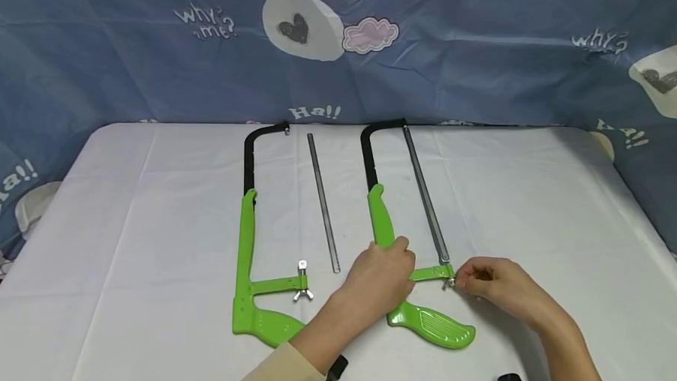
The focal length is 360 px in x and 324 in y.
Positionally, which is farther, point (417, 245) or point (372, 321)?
point (417, 245)

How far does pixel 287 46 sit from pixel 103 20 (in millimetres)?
265

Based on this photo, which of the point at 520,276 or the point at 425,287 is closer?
the point at 520,276

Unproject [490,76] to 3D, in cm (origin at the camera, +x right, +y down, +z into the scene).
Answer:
(26.7, -22.1, 60.3)

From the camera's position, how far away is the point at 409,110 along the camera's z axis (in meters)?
0.667

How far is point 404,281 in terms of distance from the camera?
451mm

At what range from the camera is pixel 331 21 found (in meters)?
0.469

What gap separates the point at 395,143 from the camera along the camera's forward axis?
0.694 metres

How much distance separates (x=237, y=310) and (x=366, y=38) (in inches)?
17.97

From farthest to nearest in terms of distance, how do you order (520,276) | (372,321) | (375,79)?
(375,79)
(520,276)
(372,321)

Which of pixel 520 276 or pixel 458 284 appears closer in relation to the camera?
pixel 520 276

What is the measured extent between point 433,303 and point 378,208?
17.9 cm

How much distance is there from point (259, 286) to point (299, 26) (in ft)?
1.351

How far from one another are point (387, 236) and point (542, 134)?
43.1 centimetres

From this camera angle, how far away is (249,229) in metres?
0.569

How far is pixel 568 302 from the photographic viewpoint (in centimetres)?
51.2

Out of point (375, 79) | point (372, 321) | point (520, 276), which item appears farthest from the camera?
point (375, 79)

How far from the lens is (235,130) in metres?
0.700

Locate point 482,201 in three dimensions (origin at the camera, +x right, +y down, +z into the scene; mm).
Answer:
(250, 20, 616)

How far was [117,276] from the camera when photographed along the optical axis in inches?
20.82

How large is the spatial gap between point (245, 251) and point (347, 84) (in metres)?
0.341

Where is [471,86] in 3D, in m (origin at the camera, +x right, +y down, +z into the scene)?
(0.237, -0.207, 0.618)

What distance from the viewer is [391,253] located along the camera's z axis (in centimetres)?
47.3
